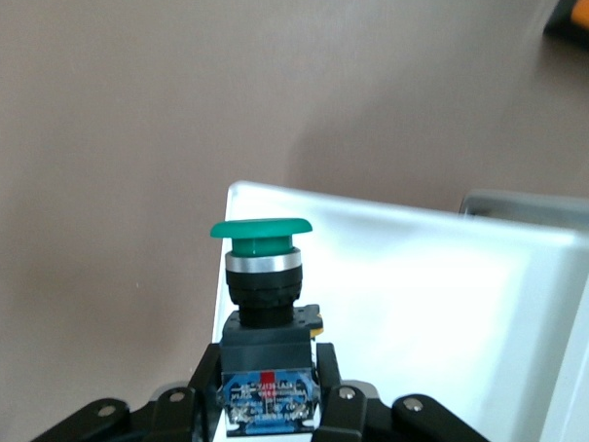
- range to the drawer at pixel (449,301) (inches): 11.0
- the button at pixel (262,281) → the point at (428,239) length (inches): 7.1
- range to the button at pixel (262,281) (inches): 5.2
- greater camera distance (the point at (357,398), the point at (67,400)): point at (67,400)
